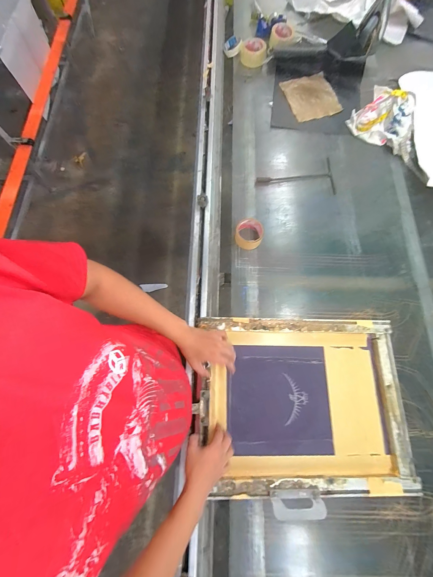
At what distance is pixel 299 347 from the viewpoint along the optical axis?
66.7cm

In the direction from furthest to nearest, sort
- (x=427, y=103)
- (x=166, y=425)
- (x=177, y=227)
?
(x=177, y=227)
(x=427, y=103)
(x=166, y=425)

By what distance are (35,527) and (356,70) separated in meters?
1.44

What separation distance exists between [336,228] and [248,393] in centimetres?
60.1

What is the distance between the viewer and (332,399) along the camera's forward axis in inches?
25.93

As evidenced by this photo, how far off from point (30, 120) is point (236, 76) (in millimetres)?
1162

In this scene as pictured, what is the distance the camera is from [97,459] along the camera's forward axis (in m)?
0.24

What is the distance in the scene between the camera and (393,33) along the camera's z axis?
0.98m

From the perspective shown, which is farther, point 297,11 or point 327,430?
point 297,11

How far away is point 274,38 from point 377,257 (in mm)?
998

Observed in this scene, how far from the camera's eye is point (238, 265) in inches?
29.84

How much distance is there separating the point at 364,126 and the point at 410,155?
0.628 ft

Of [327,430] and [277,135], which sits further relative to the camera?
[277,135]

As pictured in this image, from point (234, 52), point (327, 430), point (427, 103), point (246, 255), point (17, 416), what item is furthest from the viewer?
point (234, 52)

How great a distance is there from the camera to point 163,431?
355 millimetres

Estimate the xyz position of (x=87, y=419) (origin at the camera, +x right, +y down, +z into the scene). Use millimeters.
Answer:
(-129, 131, 234)

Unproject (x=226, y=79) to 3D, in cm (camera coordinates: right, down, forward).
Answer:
(7.7, -166.7, 186.0)

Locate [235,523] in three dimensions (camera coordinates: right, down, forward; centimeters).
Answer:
(4.5, 56.0, 55.7)

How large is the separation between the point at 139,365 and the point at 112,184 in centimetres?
172.6

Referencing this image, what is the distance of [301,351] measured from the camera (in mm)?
664

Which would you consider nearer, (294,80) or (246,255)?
(246,255)

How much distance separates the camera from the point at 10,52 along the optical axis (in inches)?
46.59

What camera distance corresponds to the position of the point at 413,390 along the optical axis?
0.64 m
